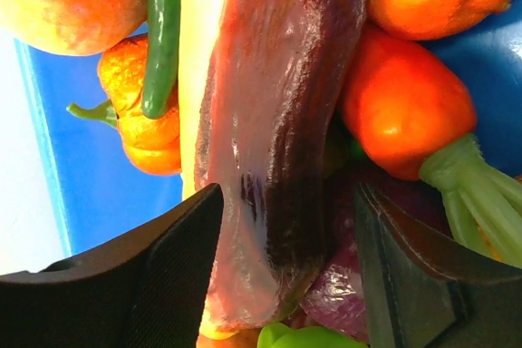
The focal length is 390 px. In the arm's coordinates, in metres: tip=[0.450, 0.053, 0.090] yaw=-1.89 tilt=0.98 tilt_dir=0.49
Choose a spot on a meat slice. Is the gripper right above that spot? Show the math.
Meat slice: at (281, 83)
Going straight down, the gripper lands at: (287, 191)
Error right in the image ~ 0.013 m
Error up in the image ~ 0.043 m
Image right, in the arm's axes = (cos(yaw), sin(yaw)) = (cos(-1.89), sin(-1.89)) = (-0.314, -0.949)
Image up, in the arm's axes = (-sin(yaw), cos(yaw)) = (0.949, -0.314)
Move = error right * image right + error up * image up = 0.013 * (-0.314, -0.949) + 0.043 * (0.949, -0.314) = (0.037, -0.026) m
New position = tip + move = (0.450, 0.053) + (0.037, -0.026) = (0.487, 0.027) m
Length of the move = sqrt(0.037**2 + (-0.026)**2) = 0.045 m
Lined up (within 0.02 m)? 0.045 >= 0.02, so no
